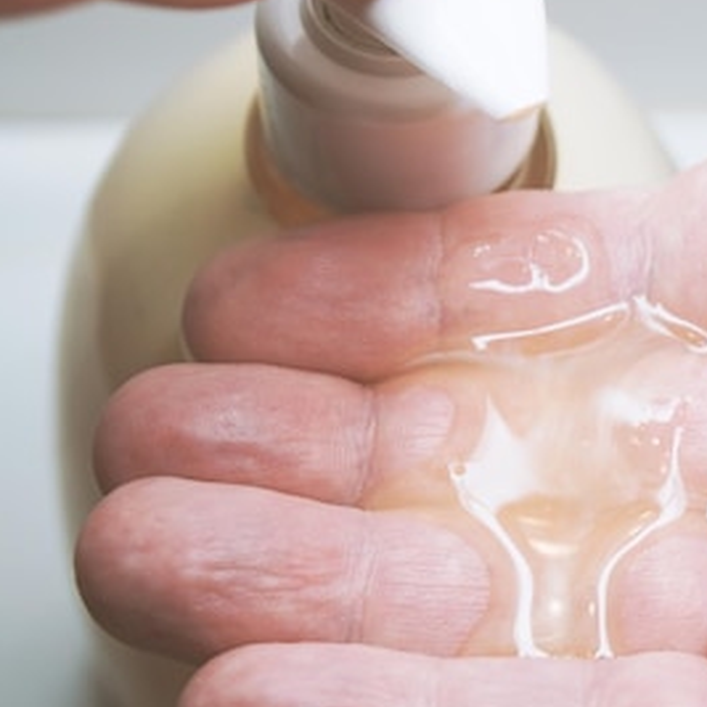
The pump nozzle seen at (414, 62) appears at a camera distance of 29.2 centimeters.
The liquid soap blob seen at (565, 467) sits 34.0 centimeters from the camera.
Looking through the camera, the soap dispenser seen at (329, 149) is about 32.0 centimeters away.
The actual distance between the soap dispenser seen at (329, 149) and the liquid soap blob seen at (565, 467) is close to 5.3 centimeters.
